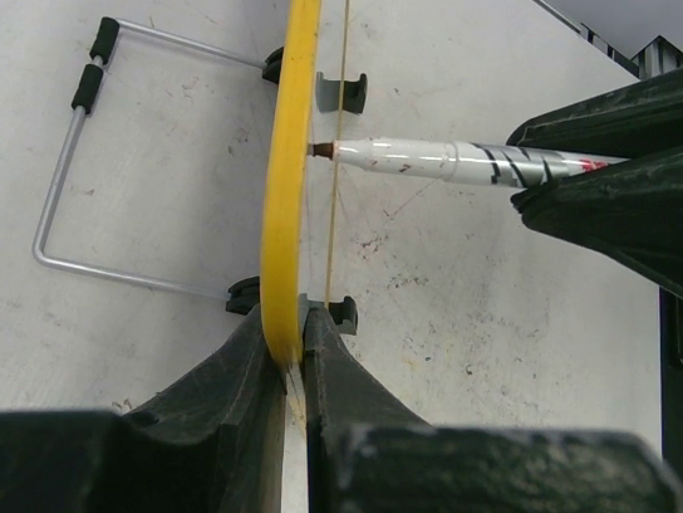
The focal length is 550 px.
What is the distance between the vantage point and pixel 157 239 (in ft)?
0.925

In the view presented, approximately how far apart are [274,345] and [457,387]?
26.2 centimetres

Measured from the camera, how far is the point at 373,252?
34.5cm

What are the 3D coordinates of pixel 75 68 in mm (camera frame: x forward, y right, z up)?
(293, -148, 105)

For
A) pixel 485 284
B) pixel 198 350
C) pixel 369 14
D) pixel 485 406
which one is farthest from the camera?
pixel 369 14

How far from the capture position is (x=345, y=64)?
39.3cm

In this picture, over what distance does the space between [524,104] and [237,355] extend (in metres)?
0.438

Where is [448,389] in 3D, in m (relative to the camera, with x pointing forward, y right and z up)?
(0.335, 0.065, -0.081)

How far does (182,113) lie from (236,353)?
244 millimetres

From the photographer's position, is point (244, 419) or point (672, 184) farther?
point (672, 184)

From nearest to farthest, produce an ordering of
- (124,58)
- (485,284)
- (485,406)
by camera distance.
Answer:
(124,58), (485,406), (485,284)

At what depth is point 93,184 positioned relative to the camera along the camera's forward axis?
276 millimetres

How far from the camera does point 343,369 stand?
10.1cm

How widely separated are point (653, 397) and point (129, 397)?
377mm

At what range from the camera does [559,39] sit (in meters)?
0.543

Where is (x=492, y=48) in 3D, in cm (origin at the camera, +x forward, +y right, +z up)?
(48.5, 13.3, 18.3)

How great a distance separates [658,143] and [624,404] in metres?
0.323

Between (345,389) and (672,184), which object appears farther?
(672,184)

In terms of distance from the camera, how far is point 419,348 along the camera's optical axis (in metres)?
0.335

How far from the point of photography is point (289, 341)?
9.8 cm

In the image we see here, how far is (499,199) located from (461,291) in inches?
3.61

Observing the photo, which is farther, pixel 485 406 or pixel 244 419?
pixel 485 406

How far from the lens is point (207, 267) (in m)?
0.290
